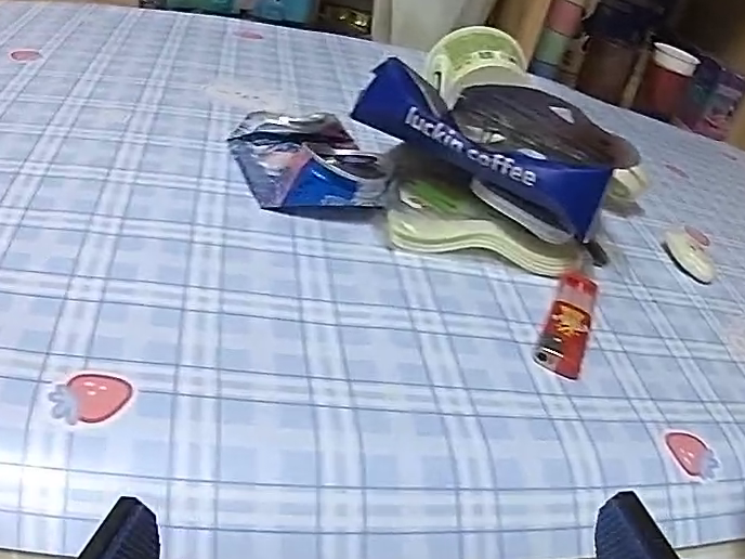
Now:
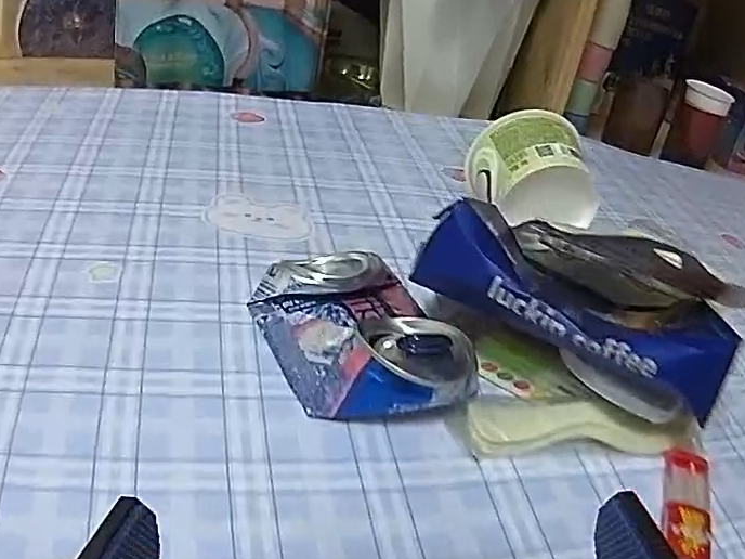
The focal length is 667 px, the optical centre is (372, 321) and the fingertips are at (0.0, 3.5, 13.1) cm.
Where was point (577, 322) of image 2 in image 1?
[473, 141]
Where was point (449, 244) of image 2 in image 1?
[382, 89]
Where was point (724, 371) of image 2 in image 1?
[600, 195]
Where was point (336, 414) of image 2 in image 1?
[281, 204]
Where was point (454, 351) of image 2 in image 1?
[378, 165]
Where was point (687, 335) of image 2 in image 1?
[572, 163]
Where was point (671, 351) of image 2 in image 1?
[553, 169]
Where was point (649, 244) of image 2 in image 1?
[545, 97]
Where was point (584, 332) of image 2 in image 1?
[478, 148]
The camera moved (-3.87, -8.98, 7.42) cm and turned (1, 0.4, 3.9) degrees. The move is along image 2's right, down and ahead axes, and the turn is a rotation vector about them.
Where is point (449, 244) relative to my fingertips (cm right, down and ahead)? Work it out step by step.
In image 1: (382, 89)
Lens distortion: too large to triangulate
Depth ≈ 27.9 cm
Right of the camera = (x − centre x) × depth ÷ focal length = (449 − 372) × 27.9 ÷ 667 = 3.2 cm
Down from the camera = (y − centre y) × depth ÷ focal length = (244 − 321) × 27.9 ÷ 667 = -3.2 cm
Offset = (right, down, depth) − fingertips = (3.2, -3.2, 27.9) − (0.0, 3.5, 13.1) = (3.2, -6.7, 14.8) cm
Would the fingertips close on that exact spot? no
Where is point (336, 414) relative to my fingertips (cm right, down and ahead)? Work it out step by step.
In image 1: (281, 204)
Lens distortion: small
Corrected for the turn = (281, 204) rotated by (-1, -0.4, -3.9) degrees = (269, 222)
Shift in y = 222 − 414 = -192 px
Pixels from centre = 222 − 321 = -99 px
Depth = (focal length × move down − pixels from centre × move ahead) ÷ shift = (667 × (-8.98) − (-99) × 7.42) ÷ (-192) = (-5989.66 − (-734.58)) ÷ (-192) = -5255.08 ÷ (-192) = 27.4 cm
Right of the camera = (x − centre x) × depth ÷ focal length = (336 − 372) × 27.4 ÷ 667 = -1.5 cm
Down from the camera = (y − centre y) × depth ÷ focal length = (414 − 321) × 27.4 ÷ 667 = 3.8 cm
Offset = (right, down, depth) − fingertips = (-1.5, 3.8, 27.4) − (0.0, 3.5, 13.1) = (-1.5, 0.3, 14.3) cm
Would the fingertips close on that exact spot? no
